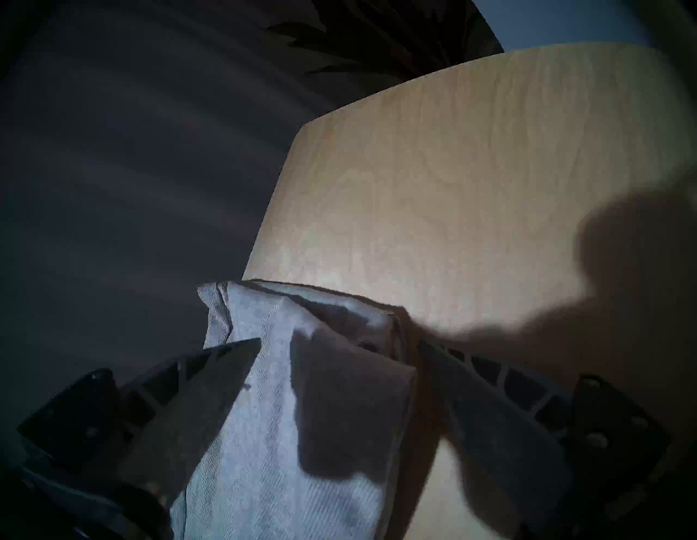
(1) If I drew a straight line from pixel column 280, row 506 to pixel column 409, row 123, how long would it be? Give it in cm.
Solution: about 21.5 centimeters
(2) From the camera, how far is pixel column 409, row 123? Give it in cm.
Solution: about 16.3 centimeters
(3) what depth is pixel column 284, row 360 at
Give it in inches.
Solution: about 5.2 inches
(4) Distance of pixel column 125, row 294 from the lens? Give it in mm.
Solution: about 624 millimeters
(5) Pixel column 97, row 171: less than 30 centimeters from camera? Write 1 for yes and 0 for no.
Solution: 0
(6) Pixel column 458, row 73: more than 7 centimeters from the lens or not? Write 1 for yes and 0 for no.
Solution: 1
